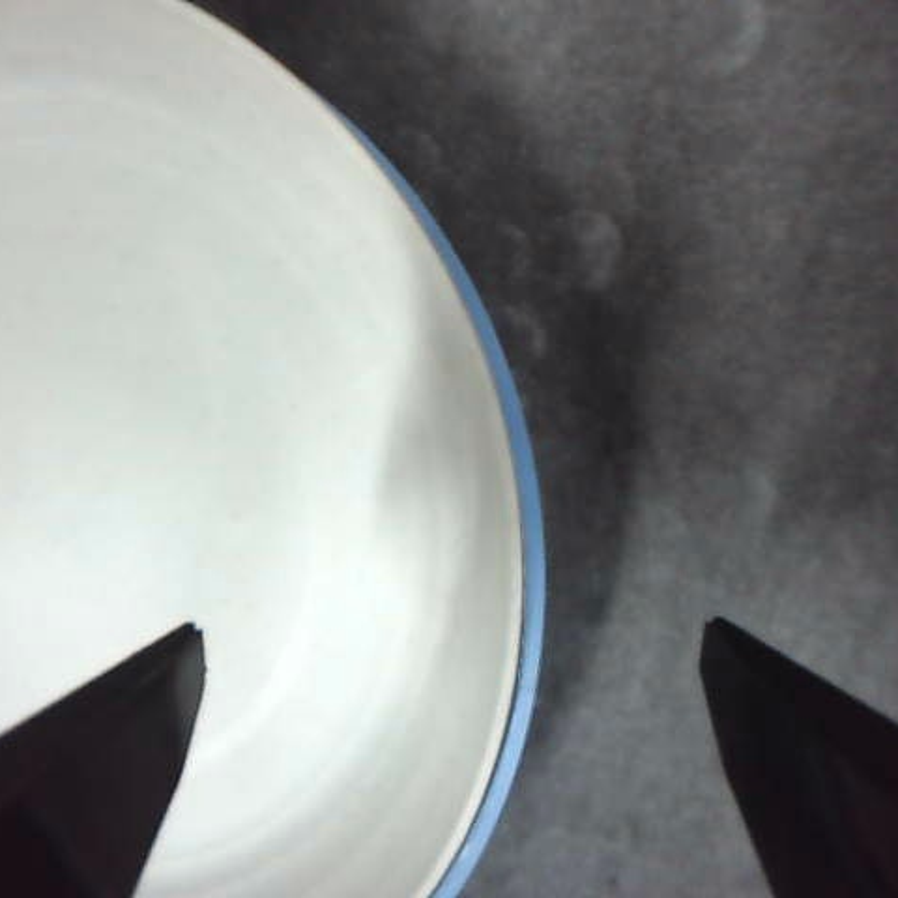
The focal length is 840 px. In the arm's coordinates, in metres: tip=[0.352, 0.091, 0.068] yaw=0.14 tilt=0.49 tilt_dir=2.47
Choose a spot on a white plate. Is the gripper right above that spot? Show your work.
White plate: at (176, 369)
Spot straight below the gripper: (490, 625)
Offset right in the image ≈ -0.074 m
Offset up in the image ≈ 0.044 m
Image right, in the arm's axes = (cos(yaw), sin(yaw)) = (cos(0.14), sin(0.14)) = (0.990, 0.140)
Image up, in the arm's axes = (-sin(yaw), cos(yaw)) = (-0.140, 0.990)
Move = offset right * image right + offset up * image up = -0.074 * (0.990, 0.140) + 0.044 * (-0.140, 0.990) = (-0.079, 0.033) m
New position = tip + move = (0.352, 0.091) + (-0.079, 0.033) = (0.273, 0.124) m
Length of the move = sqrt((-0.079)^2 + 0.033^2) = 0.086 m
Lined up (within 0.02 m)? 0.086 >= 0.02, so no
